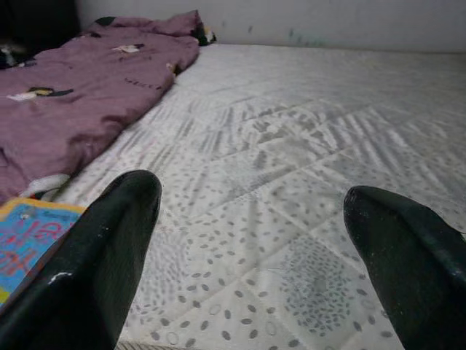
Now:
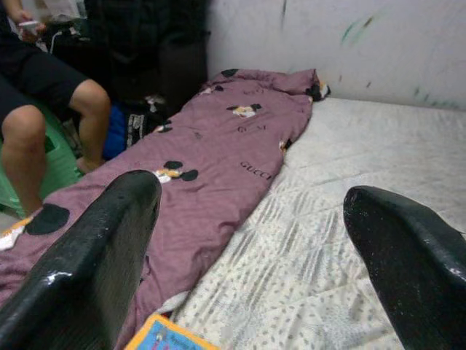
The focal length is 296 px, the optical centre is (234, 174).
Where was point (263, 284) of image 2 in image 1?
[161, 160]
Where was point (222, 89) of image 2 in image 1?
[99, 36]
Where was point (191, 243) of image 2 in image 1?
[66, 134]
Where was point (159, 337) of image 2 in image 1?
[25, 216]
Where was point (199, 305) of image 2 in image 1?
[83, 188]
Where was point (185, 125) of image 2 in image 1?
[54, 61]
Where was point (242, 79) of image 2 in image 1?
[121, 27]
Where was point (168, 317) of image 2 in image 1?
[38, 199]
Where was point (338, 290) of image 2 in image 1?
[240, 153]
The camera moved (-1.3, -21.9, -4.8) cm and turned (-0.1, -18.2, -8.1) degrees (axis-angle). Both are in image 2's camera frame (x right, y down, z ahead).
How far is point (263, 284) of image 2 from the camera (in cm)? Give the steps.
Same point in image 1: (161, 160)
Lens distortion: small
Corrected for the turn = (161, 160) rotated by (0.1, 18.2, 8.1) degrees = (259, 157)
Shift in y = 157 - 284 = -127 px
Pixels from centre = 157 - 174 = -17 px
Depth = (focal length × move down - pixels from centre × move ahead) / shift = (296 × (-21.9) - (-17) × (-4.8)) / (-127) = (-6482.4 - 81.6) / (-127) = -6564 / (-127) = 51.7 cm
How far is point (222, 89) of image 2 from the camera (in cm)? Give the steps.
Same point in image 1: (99, 36)
Lens distortion: small
Corrected for the turn = (99, 36) rotated by (0.1, 18.2, 8.1) degrees = (220, 36)
Shift in y = 36 - 89 = -53 px
Pixels from centre = 36 - 174 = -138 px
Depth = (focal length × move down - pixels from centre × move ahead) / shift = (296 × (-21.9) - (-138) × (-4.8)) / (-53) = (-6482.4 - 662.4) / (-53) = -7144.8 / (-53) = 134.8 cm
